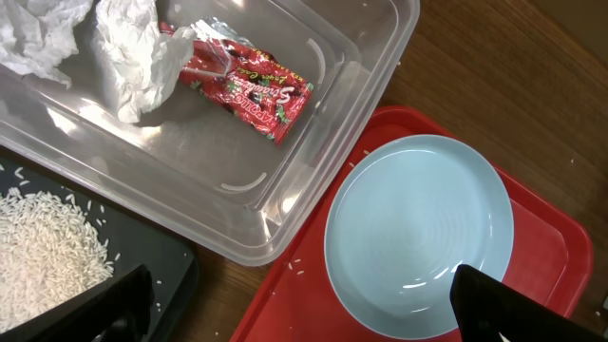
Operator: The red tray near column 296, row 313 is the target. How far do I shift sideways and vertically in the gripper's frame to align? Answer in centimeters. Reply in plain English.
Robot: The in-plane displacement from the gripper axis to the red tray near column 296, row 313 amounts to 1 cm left and 16 cm down.
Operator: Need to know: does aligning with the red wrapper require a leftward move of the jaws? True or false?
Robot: true
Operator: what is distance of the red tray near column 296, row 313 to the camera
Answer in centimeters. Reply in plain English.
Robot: Relative to the camera, the red tray sits at a depth of 28 cm.
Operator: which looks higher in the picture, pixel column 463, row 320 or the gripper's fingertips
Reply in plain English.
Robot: The gripper's fingertips are higher in the picture.
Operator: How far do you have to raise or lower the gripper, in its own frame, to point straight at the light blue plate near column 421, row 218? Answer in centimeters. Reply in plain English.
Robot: In the gripper's frame, the vertical correction needed to align with the light blue plate near column 421, row 218 is 10 cm down.
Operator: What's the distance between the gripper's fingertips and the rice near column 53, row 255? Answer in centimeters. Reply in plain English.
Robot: From the fingertips, the distance to the rice near column 53, row 255 comes to 24 cm.
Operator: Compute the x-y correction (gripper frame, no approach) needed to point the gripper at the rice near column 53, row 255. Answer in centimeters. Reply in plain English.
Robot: The in-plane displacement from the gripper axis to the rice near column 53, row 255 amounts to 20 cm left and 9 cm down.
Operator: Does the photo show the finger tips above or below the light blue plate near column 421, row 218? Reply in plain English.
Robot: The finger tips appear below the light blue plate near column 421, row 218 in the photo.
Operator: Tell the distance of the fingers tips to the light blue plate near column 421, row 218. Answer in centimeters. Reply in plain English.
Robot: Straight-line range from the fingertips to the light blue plate: 23 cm.
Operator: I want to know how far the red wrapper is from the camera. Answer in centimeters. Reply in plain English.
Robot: In this image, the depth of the red wrapper is roughly 23 cm.
